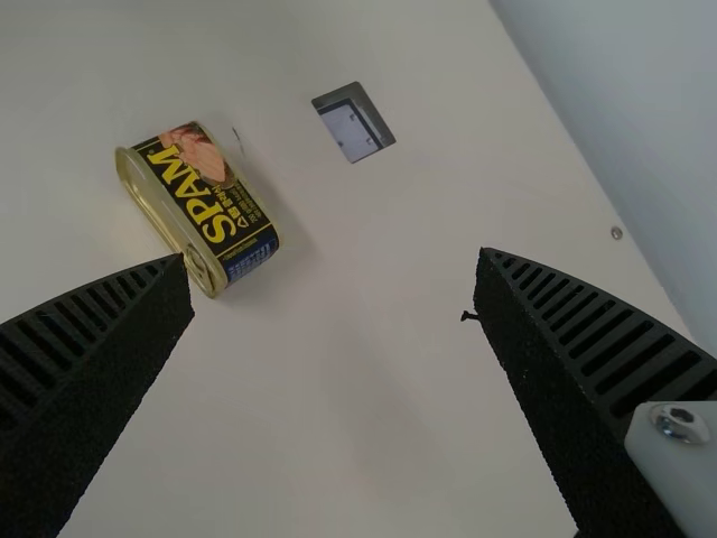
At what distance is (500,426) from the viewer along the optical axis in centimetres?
35.8

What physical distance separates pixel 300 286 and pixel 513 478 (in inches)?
9.08

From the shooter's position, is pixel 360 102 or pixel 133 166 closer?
pixel 133 166

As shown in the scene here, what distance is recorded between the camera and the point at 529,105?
17.72 inches

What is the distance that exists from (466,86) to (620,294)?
0.847 ft

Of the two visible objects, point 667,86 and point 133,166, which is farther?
point 667,86

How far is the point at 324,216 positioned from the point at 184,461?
191 mm

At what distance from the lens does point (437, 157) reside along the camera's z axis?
392 mm

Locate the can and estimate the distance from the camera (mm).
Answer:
(201, 209), 252 mm

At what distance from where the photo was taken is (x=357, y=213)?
35.0cm

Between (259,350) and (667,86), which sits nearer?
(259,350)

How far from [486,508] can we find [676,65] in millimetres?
422

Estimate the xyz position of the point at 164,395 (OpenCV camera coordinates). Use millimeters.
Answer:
(-122, 79, 272)

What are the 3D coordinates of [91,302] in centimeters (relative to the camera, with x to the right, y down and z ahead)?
(-5.7, 0.7, 9.3)

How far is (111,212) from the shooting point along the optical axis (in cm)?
28.3

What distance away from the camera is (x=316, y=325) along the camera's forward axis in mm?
318

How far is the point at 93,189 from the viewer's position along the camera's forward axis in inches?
11.08

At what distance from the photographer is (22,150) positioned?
0.27 metres
